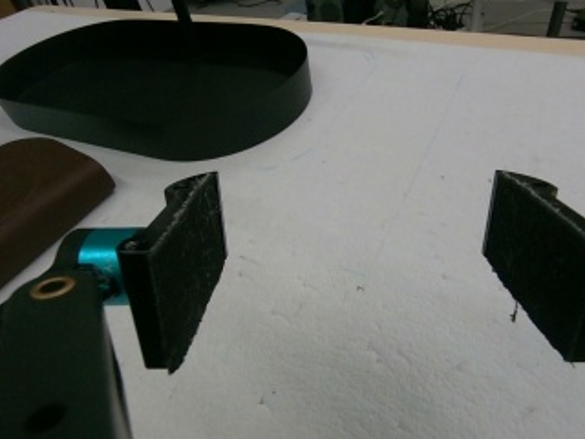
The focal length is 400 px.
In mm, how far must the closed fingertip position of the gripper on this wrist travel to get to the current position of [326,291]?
76

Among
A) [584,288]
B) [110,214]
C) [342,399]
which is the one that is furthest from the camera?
[110,214]

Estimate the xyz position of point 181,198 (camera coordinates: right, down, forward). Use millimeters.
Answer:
(-26, -5, 98)

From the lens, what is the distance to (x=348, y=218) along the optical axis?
212mm

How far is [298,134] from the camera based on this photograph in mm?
276

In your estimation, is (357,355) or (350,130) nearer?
(357,355)

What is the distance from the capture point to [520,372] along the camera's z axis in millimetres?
141

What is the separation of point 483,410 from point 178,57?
39.3 cm

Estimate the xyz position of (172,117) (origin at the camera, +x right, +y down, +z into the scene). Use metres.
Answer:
(-0.093, -0.080, 0.320)

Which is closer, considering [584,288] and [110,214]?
[584,288]

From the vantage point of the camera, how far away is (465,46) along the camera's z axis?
0.325 meters

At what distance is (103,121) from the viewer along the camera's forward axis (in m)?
0.282

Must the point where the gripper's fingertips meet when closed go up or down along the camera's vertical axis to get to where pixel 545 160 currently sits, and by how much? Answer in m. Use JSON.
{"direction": "up", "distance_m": 0.040}

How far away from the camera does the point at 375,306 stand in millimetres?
172

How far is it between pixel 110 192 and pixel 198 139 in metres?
0.065

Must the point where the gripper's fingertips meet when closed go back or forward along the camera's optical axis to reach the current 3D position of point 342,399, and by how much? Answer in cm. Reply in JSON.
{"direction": "forward", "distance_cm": 3.6}

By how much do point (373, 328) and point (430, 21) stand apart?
1.939 m

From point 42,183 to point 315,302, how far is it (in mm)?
174

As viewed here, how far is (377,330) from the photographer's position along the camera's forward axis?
16.4 cm

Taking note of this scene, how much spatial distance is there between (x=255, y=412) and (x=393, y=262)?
0.291ft

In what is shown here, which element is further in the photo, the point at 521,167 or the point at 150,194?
the point at 150,194

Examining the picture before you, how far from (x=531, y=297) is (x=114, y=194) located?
24.7cm

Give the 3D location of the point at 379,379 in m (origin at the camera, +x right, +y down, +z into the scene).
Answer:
(0.034, 0.061, 0.150)

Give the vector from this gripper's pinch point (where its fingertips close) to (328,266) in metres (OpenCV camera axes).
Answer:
(0.000, 0.016, 0.081)

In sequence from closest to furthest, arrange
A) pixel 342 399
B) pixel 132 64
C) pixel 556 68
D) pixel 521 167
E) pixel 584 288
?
pixel 584 288, pixel 342 399, pixel 521 167, pixel 556 68, pixel 132 64

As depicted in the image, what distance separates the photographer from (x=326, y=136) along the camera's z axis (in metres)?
0.269

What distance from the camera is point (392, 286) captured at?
0.177 metres
